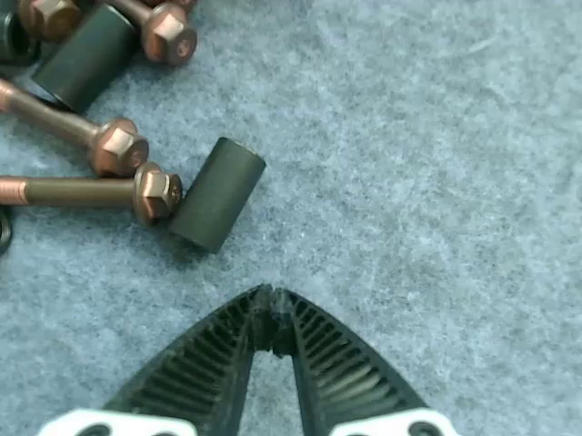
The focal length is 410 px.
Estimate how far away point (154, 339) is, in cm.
13.3
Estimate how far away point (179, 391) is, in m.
0.083
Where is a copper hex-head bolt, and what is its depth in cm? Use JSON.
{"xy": [85, 191], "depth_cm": 12.8}
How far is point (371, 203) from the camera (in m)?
0.140
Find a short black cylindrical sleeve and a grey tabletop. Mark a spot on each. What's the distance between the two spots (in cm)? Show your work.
Short black cylindrical sleeve: pixel (216, 196), depth ≈ 12.4 cm
Grey tabletop: pixel (436, 136), depth ≈ 14.4 cm
Difference in the image plane ≈ 7.6 cm
Depth difference = 14.4 - 12.4 = 2.0 cm
Distance = sqrt(difference in the image plane^2 + depth difference^2) = sqrt(7.6^2 + 2.0^2) = 7.9 cm
